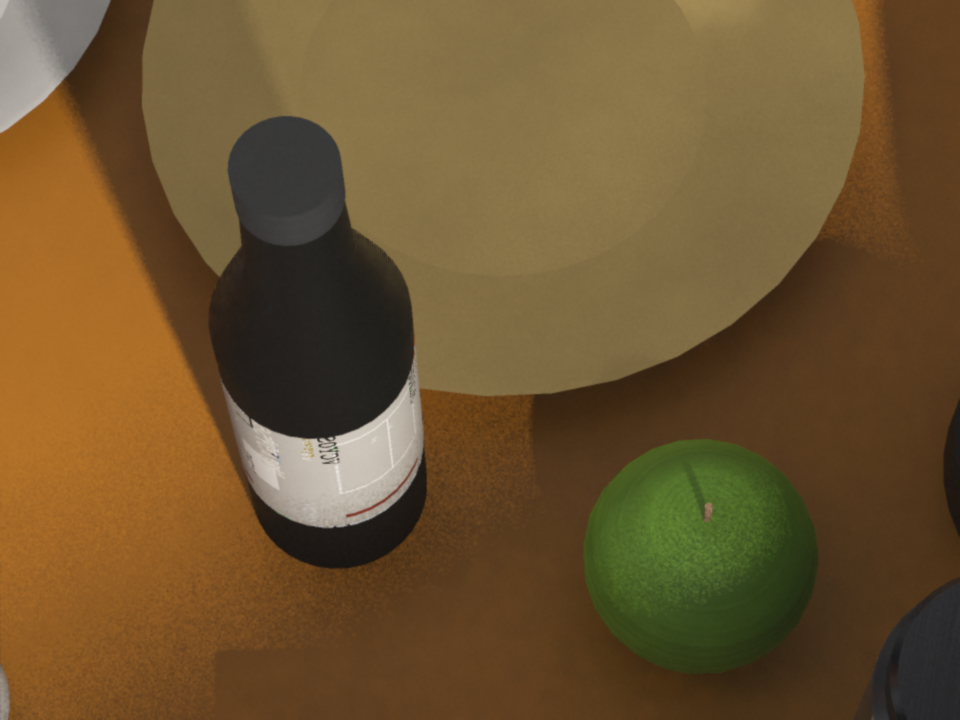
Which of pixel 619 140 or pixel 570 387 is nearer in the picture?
pixel 570 387

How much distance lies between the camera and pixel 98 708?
89.2 cm

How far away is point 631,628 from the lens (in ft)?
2.80

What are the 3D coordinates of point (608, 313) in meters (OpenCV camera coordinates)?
(0.044, -0.016, 0.933)

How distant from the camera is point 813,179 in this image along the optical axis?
0.94m

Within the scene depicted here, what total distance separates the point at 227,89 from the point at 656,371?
0.18 meters

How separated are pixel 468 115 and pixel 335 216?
26.2cm

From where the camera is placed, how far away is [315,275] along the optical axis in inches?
29.13

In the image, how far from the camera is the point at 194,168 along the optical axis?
951 mm

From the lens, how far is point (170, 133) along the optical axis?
0.95 m

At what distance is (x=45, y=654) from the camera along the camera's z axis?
90.0 centimetres

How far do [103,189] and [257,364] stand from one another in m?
0.22

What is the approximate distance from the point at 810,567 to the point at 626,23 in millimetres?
237

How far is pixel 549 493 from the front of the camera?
92.0cm

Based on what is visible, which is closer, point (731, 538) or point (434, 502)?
point (731, 538)

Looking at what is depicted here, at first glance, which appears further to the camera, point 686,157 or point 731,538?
point 686,157

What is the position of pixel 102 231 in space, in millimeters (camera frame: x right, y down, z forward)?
(-134, -46, 963)
